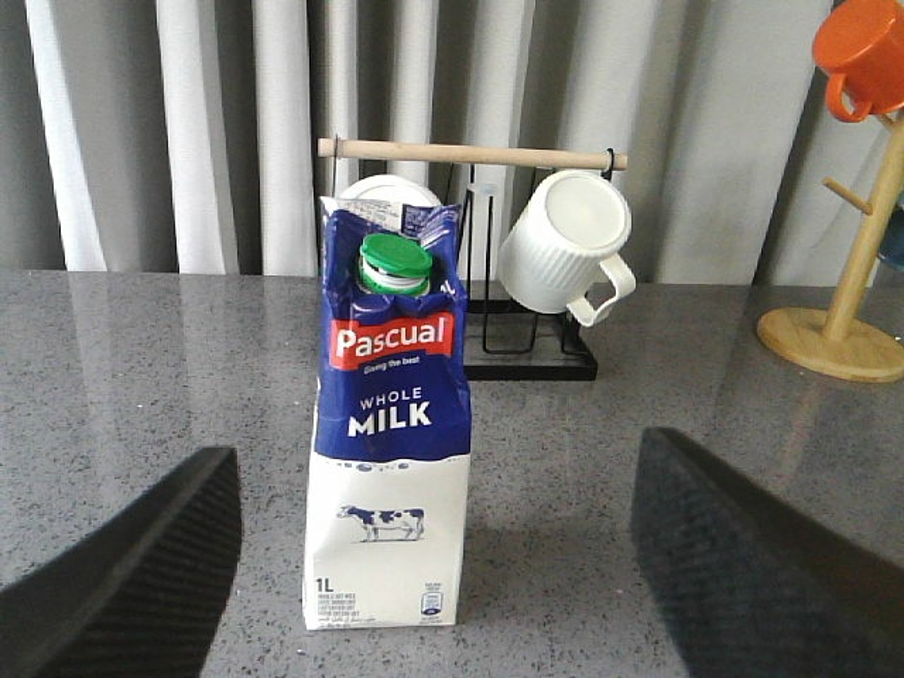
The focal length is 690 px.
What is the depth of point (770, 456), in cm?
50.7
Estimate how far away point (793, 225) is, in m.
0.785
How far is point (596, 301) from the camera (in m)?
0.580
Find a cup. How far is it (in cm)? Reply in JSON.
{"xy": [567, 239], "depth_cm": 49.5}
